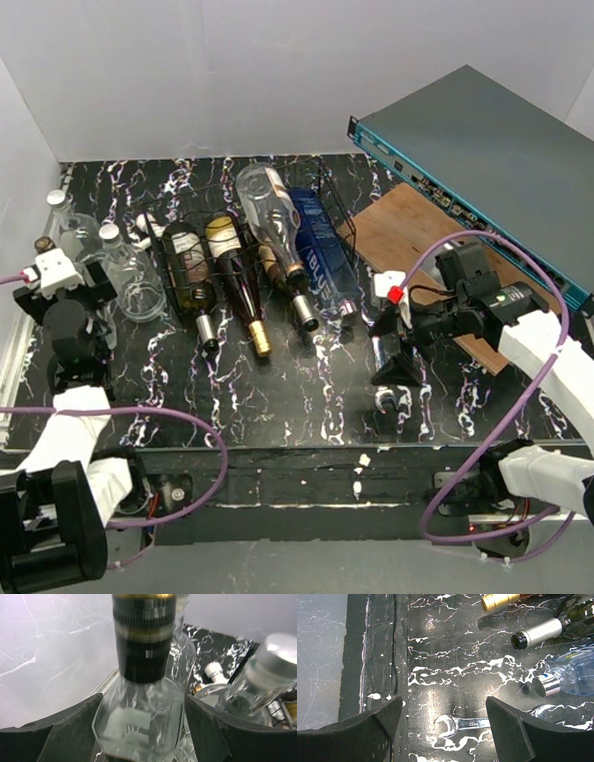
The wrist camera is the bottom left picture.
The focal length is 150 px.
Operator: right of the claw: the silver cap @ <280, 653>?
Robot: Yep.
